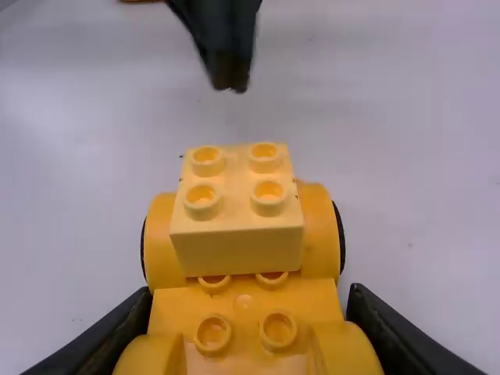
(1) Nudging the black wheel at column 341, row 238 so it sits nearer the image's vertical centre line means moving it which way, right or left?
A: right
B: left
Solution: B: left
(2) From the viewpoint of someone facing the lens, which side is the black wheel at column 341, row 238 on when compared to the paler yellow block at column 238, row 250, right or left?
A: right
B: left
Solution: B: left
